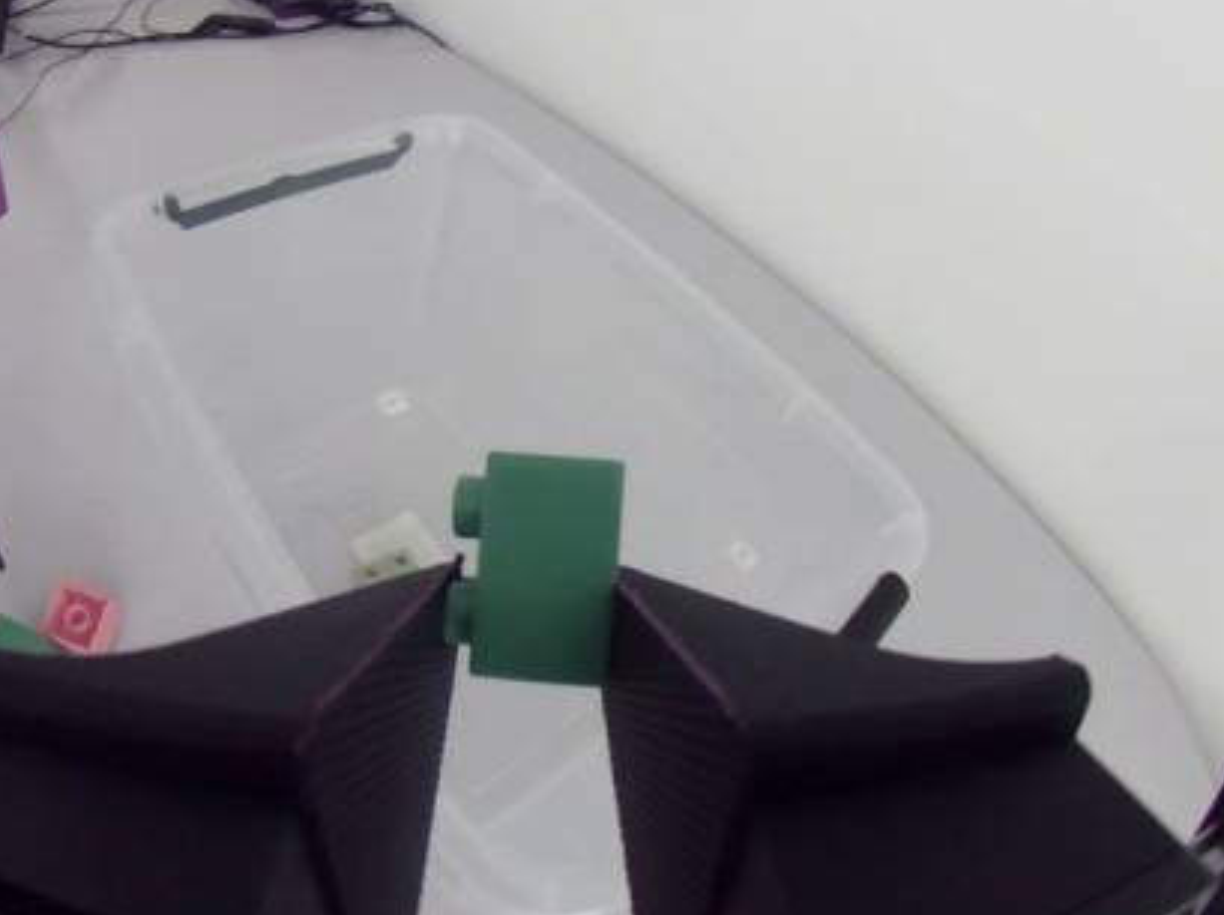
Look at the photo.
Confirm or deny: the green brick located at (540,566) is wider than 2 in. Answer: No
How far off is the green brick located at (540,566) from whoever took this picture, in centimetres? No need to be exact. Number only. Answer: 10
